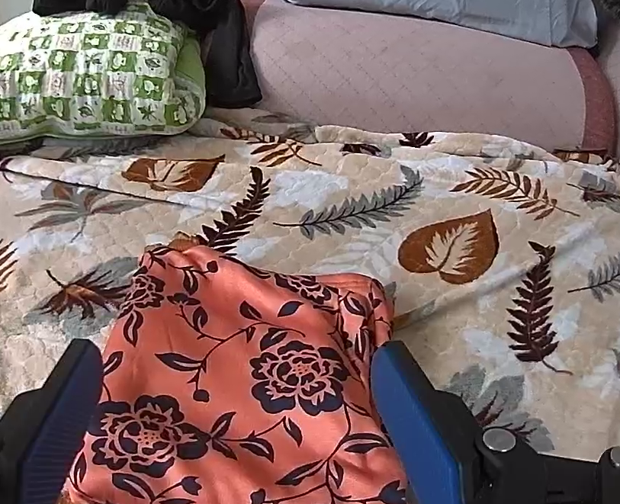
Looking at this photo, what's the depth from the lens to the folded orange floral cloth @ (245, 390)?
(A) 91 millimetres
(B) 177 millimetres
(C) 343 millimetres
C
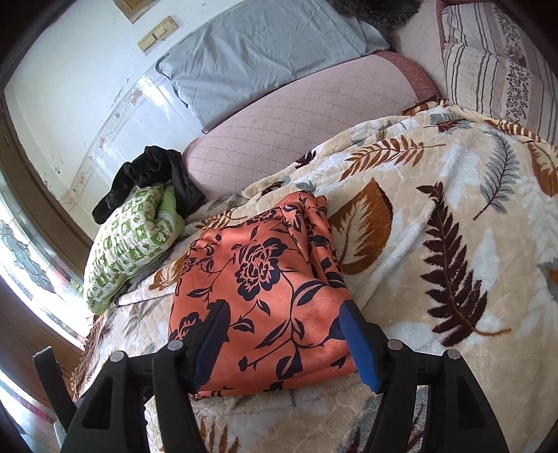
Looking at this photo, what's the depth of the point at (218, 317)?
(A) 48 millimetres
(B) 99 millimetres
B
